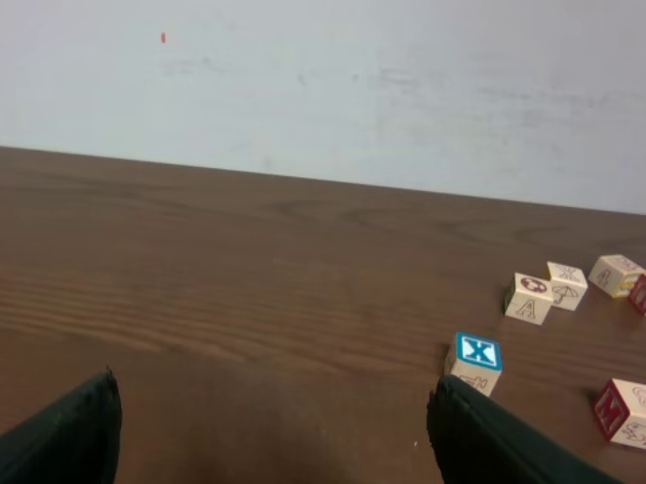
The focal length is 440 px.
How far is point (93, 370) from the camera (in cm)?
30.3
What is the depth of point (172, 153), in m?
0.612
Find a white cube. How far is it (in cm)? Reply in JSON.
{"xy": [567, 277], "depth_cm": 39.1}
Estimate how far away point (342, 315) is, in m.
0.371
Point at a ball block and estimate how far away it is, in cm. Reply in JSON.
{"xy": [475, 362], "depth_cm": 29.3}
